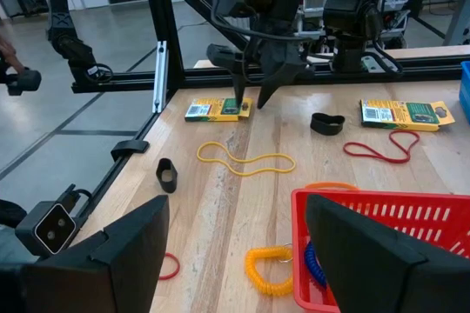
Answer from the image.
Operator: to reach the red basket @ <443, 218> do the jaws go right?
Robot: Yep.
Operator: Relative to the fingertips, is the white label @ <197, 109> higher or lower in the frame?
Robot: The white label @ <197, 109> is higher in the frame.
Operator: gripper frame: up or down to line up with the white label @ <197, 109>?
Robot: The gripper should go down.
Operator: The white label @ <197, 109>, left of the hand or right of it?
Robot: I'd say left.
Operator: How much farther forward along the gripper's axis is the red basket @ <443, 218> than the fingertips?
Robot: Approx. 119 millimetres.
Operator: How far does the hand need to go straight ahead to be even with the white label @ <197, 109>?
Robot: About 435 millimetres along the axis.
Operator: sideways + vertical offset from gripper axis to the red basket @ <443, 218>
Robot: Shift 198 millimetres to the right and 83 millimetres down.
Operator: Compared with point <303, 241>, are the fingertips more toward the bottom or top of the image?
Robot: The fingertips are closer to the top edge than point <303, 241>.
